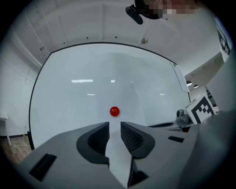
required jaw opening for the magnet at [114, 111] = 30 mm.
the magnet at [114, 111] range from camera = 166 mm.
